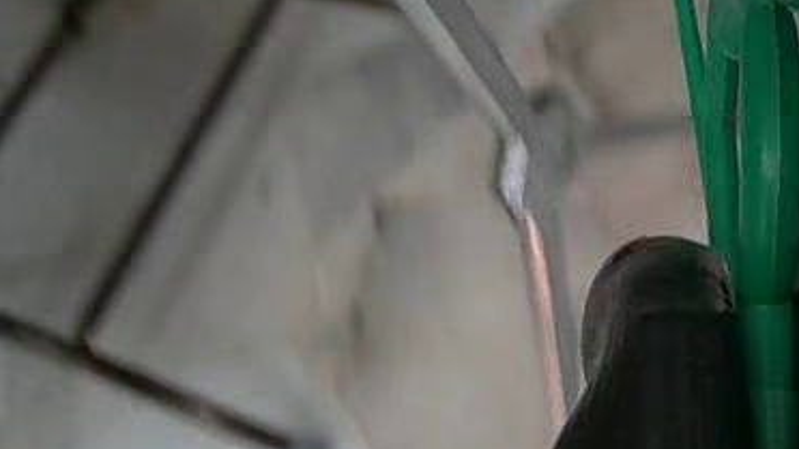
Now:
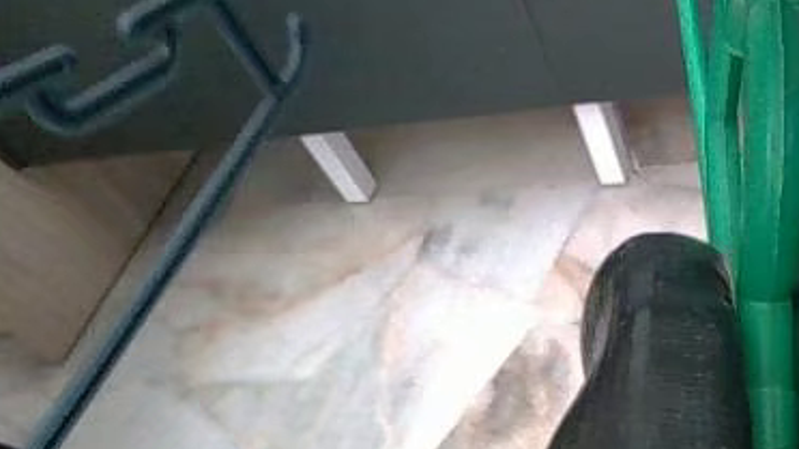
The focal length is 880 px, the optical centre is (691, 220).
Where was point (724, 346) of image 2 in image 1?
on the gripper
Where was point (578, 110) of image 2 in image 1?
out of view
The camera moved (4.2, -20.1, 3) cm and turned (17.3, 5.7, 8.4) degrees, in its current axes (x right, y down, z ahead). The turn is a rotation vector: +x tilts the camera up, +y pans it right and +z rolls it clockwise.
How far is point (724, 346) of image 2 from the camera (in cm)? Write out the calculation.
Same point in image 1: it moves with the camera, so can't triangulate
Depth by eye ≈ 7.3 cm
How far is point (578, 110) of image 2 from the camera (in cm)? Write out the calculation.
Same point in image 1: out of view, so can't triangulate
Depth by eye ≈ 109.1 cm
